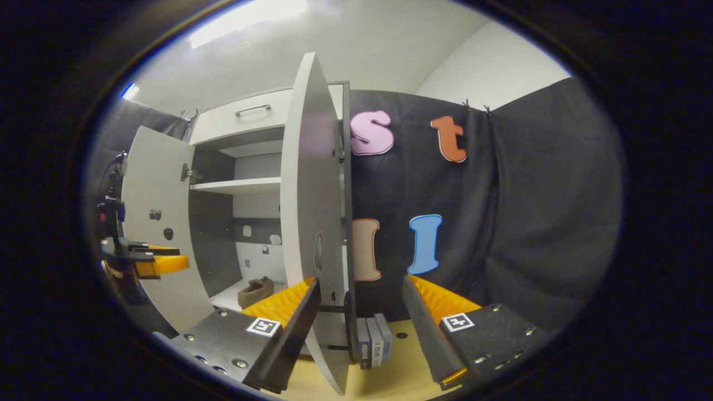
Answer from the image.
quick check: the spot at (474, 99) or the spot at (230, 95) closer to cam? The spot at (474, 99)
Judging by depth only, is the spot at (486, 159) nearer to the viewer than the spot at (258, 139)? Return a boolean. False
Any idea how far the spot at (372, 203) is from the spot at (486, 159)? 62.4 cm
